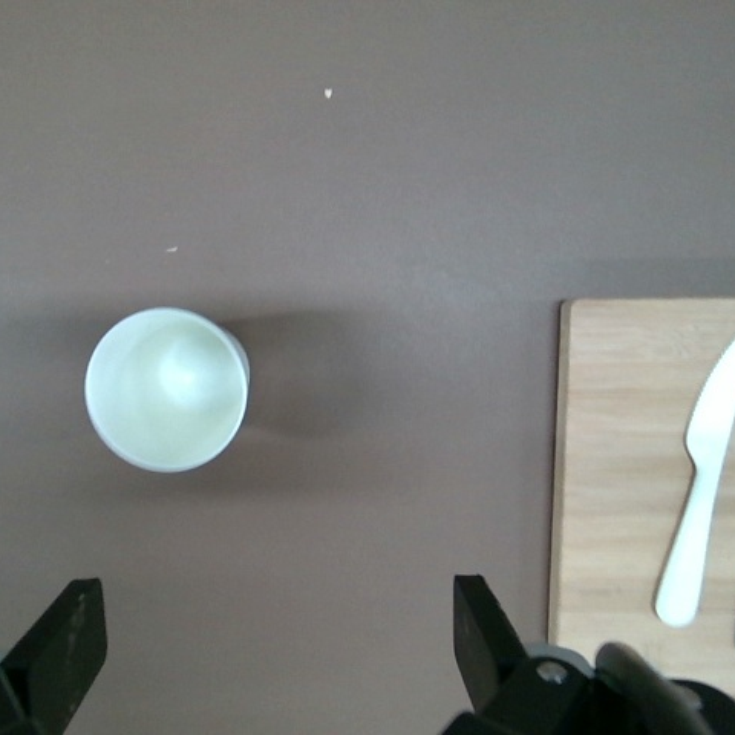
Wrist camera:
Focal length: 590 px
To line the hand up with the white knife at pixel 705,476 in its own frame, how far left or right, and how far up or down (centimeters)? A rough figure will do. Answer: right: 23 / down: 2
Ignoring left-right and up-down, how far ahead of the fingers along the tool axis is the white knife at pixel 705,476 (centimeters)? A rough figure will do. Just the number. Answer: 17
